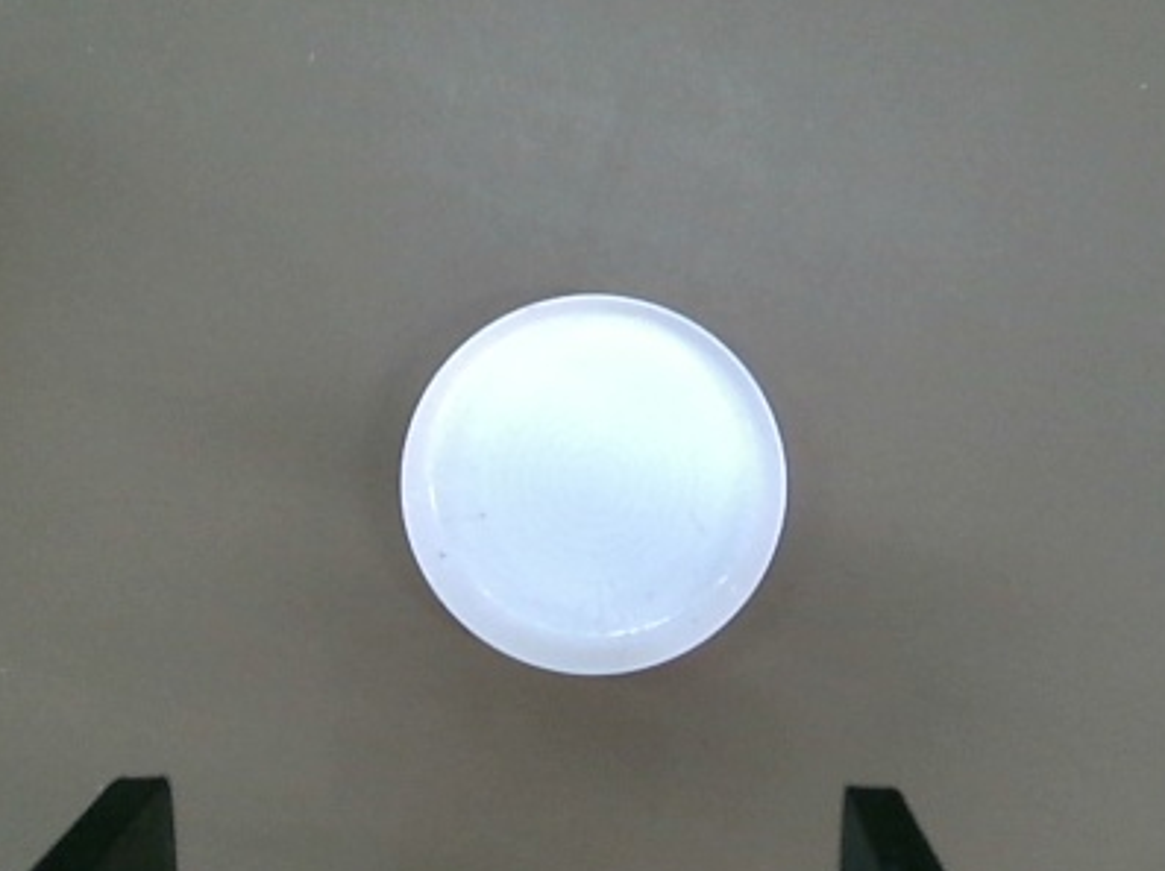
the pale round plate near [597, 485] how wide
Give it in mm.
Side to side, the width of the pale round plate near [597, 485] is about 186 millimeters.
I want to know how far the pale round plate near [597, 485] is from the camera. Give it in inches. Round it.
The camera is separated from the pale round plate near [597, 485] by 22 inches.
